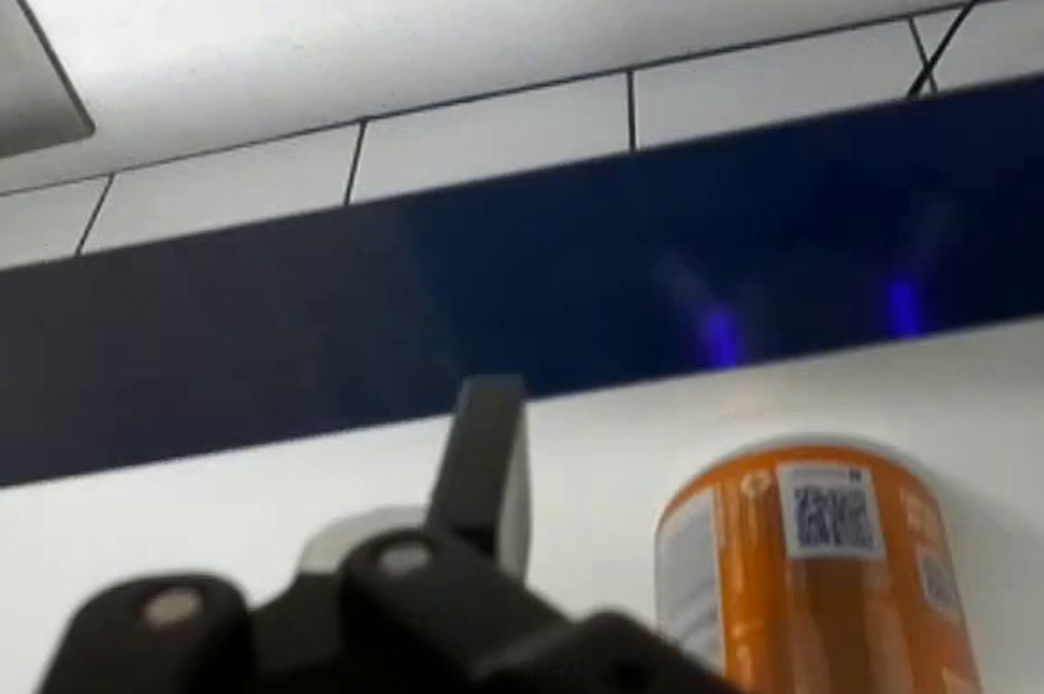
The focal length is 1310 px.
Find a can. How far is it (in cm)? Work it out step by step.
Position in the image: (809, 605)
Endpoints: (657, 604), (953, 560)
Size in pixels = √((953 − 657)² + (604 − 560)²) = 299 px
Physical size ≈ 5.4 cm
Depth = focal length × physical size / size in pixels = 1310 × 5.4 / 299 = 23.7 cm
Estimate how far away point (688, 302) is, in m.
0.25
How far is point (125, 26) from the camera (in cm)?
92.2
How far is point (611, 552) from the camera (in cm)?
26.4
